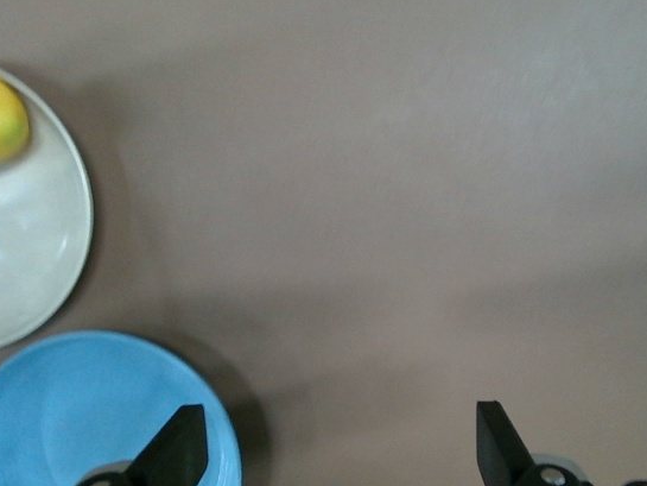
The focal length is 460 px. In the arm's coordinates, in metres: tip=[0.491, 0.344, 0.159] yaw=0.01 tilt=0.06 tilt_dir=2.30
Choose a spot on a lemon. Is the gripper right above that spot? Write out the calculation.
Lemon: at (10, 124)
Where the gripper would land: (365, 311)
Error right in the picture ≈ -0.225 m
Error up in the picture ≈ 0.129 m
Picture right, in the arm's axes = (cos(yaw), sin(yaw)) = (cos(0.01), sin(0.01)) = (1.000, 0.010)
Picture up, in the arm's axes = (-sin(yaw), cos(yaw)) = (-0.010, 1.000)
Move = error right × picture right + error up × picture up = -0.225 × (1.000, 0.010) + 0.129 × (-0.010, 1.000) = (-0.226, 0.127) m
New position = tip + move = (0.491, 0.344) + (-0.226, 0.127) = (0.265, 0.471) m
Length of the move = √((-0.226)² + 0.127²) = 0.259 m
Lined up (within 0.02 m)? 0.259 ≥ 0.02, so no
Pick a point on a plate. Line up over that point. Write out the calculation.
Plate: at (42, 203)
Where the gripper would land: (365, 311)
Error right in the picture ≈ -0.224 m
Error up in the picture ≈ 0.079 m
Picture right, in the arm's axes = (cos(yaw), sin(yaw)) = (cos(0.01), sin(0.01)) = (1.000, 0.010)
Picture up, in the arm's axes = (-sin(yaw), cos(yaw)) = (-0.010, 1.000)
Move = error right × picture right + error up × picture up = -0.224 × (1.000, 0.010) + 0.079 × (-0.010, 1.000) = (-0.225, 0.077) m
New position = tip + move = (0.491, 0.344) + (-0.225, 0.077) = (0.266, 0.421) m
Length of the move = √((-0.225)² + 0.077²) = 0.238 m
Lined up to begin with (within 0.02 m)? 0.238 ≥ 0.02, so no
